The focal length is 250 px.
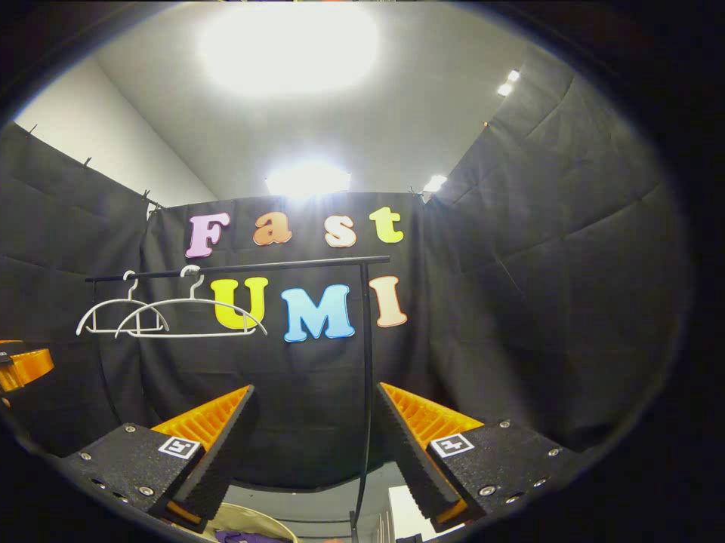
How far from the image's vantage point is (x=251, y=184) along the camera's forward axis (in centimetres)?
286.6

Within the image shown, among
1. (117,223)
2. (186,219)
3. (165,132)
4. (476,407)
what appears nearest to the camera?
(476,407)

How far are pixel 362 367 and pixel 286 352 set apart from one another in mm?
376

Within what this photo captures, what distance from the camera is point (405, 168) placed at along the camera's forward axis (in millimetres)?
2954

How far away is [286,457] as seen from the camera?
2.713 feet

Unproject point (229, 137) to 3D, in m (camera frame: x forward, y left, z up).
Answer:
(1.911, 1.307, 1.645)

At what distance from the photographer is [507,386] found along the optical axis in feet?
2.100

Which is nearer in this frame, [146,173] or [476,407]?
[476,407]

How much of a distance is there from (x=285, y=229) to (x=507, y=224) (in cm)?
110.9

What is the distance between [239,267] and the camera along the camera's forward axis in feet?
1.608

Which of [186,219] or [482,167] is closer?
[482,167]

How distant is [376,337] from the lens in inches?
45.17

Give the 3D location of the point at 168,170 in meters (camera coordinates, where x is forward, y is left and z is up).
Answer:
(1.818, 2.062, 1.334)

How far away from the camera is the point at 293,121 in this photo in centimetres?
190.1

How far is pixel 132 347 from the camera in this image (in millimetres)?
771

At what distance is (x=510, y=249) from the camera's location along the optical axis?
692 millimetres

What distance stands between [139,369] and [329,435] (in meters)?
1.084

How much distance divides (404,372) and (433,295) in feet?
1.503

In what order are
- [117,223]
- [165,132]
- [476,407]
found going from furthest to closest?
[165,132], [117,223], [476,407]

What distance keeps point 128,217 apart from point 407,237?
172.0cm

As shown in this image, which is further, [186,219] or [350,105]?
[350,105]

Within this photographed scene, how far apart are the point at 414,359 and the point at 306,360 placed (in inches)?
21.03

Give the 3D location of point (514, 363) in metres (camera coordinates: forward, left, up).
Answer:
(0.660, -0.543, -0.341)
